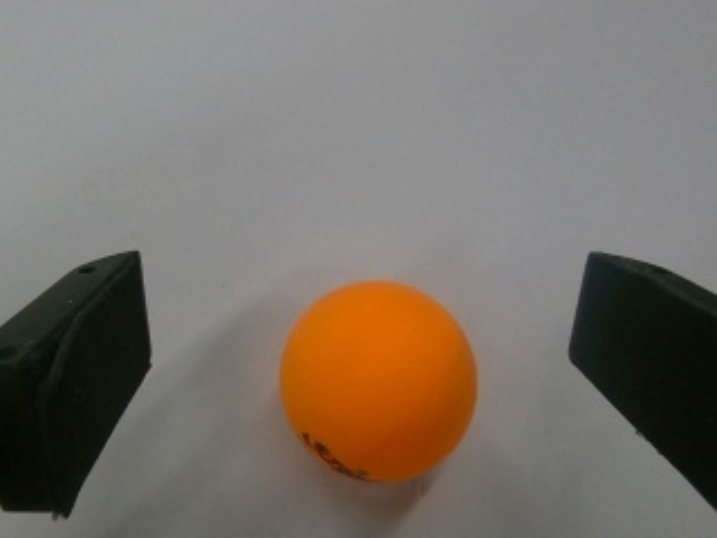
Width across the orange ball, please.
3.8 cm

